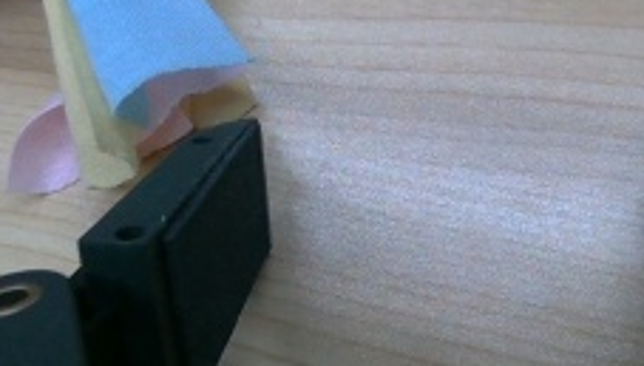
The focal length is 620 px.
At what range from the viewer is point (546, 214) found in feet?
0.330

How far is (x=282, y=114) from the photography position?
0.117m

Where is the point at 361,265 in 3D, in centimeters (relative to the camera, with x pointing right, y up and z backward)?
(0.7, -1.3, -10.3)

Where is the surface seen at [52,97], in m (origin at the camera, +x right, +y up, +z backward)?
(-0.050, 0.016, -0.126)

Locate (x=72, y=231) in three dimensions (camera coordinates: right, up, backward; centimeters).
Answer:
(-4.1, -0.8, -11.3)

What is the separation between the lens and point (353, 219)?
0.106 meters

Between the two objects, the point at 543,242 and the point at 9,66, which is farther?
the point at 9,66

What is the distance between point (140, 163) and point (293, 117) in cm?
2.7

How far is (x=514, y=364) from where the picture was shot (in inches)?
3.64

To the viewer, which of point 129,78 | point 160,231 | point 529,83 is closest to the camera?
point 160,231

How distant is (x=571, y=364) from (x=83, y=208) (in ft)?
0.279

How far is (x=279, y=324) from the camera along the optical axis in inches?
3.99

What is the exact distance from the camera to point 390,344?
0.097 m

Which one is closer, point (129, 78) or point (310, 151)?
point (129, 78)

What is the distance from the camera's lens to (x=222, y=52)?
3.81 inches

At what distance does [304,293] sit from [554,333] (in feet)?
0.131

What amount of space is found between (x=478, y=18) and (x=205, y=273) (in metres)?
0.077

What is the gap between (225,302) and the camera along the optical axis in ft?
0.260

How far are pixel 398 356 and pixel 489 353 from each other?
14 millimetres

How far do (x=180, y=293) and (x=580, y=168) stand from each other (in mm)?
70

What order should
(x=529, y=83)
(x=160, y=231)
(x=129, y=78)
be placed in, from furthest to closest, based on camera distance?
(x=529, y=83), (x=129, y=78), (x=160, y=231)

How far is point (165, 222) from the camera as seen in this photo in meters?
0.067
